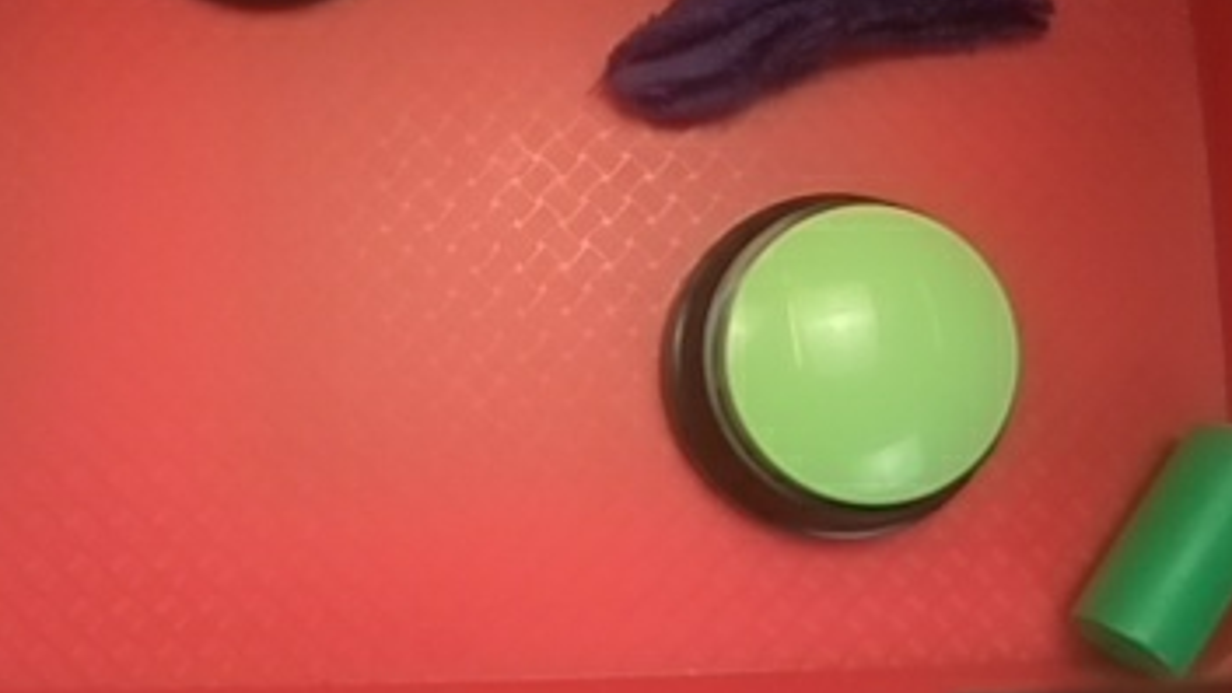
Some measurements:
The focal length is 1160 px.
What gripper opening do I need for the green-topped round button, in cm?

I'd say 7.4cm.

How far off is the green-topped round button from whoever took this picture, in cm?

27.0cm from the camera.

